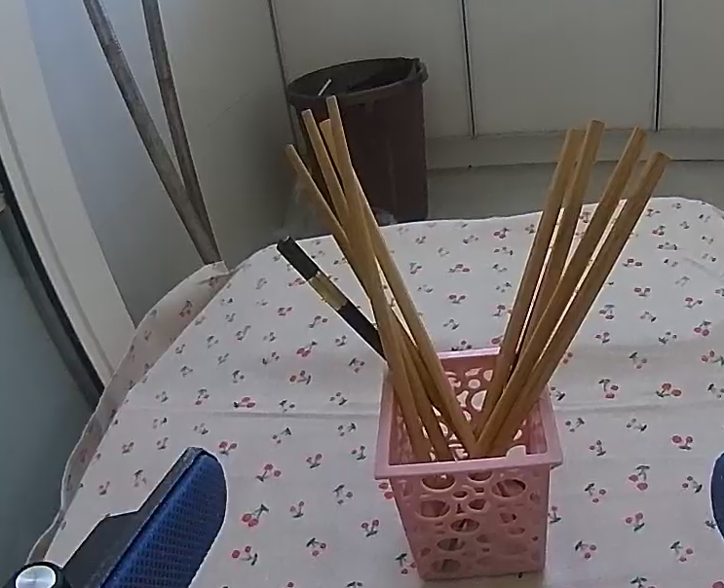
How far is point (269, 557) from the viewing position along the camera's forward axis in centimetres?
32.5

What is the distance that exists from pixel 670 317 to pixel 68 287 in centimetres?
47.8

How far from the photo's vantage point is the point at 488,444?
26.8 centimetres

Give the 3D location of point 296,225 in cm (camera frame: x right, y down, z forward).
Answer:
(-12.3, -12.7, 111.6)

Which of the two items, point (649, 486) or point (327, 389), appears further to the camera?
point (327, 389)

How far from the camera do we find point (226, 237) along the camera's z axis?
1.00 m

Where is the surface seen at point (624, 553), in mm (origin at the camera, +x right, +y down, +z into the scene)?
(135, 141, 278)

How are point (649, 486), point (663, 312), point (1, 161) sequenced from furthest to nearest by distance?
point (663, 312) → point (1, 161) → point (649, 486)

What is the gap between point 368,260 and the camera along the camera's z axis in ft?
0.89

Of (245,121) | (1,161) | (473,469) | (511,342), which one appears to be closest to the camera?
(473,469)

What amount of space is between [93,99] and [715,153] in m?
1.23

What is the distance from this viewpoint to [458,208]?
1.18 metres

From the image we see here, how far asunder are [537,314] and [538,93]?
103.3 cm

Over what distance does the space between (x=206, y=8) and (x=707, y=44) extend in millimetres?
978

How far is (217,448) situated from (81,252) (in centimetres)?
20.9

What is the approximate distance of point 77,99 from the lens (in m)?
0.60

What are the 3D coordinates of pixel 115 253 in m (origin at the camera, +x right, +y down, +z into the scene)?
(-0.301, -0.047, 0.685)

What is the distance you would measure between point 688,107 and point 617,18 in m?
0.26

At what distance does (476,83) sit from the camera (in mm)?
1176

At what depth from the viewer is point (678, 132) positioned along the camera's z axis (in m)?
1.15

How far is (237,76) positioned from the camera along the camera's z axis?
1.04 metres

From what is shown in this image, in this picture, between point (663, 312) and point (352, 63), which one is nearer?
point (663, 312)

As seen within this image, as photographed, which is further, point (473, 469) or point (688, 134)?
point (688, 134)
